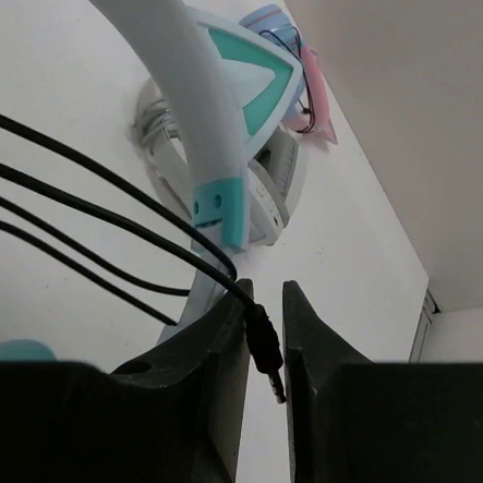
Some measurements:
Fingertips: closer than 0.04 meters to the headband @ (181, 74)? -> no
